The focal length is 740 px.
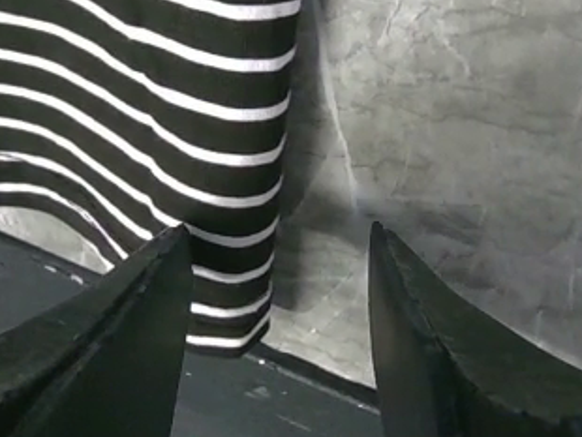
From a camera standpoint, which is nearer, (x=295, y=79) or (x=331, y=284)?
(x=295, y=79)

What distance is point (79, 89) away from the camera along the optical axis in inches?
6.35

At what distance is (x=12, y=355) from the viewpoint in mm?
87

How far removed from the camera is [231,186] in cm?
14.1

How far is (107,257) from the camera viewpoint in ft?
0.63

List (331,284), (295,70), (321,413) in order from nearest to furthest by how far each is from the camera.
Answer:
(295,70) < (331,284) < (321,413)

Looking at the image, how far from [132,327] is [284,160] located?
0.06 m

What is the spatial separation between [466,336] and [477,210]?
1.84 inches

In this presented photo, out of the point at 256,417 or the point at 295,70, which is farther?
the point at 256,417

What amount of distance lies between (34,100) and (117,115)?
1.09 inches

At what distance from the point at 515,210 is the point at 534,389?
0.06 meters

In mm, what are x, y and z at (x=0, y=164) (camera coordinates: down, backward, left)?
(-14, -190, 74)

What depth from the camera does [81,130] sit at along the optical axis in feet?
0.55

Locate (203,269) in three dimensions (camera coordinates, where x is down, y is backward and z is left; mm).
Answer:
(10, -155, 18)

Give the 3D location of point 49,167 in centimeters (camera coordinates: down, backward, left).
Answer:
(-1.3, -18.4, 6.0)

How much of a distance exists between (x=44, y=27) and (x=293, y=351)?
3.81 inches

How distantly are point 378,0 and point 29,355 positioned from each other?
0.252 ft

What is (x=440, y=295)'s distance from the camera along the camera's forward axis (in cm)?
10.7

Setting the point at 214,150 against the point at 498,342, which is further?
the point at 214,150

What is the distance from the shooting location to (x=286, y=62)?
129 mm

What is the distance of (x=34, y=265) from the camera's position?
0.763 feet

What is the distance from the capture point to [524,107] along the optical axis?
11.8cm

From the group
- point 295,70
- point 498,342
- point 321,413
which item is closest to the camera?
point 498,342
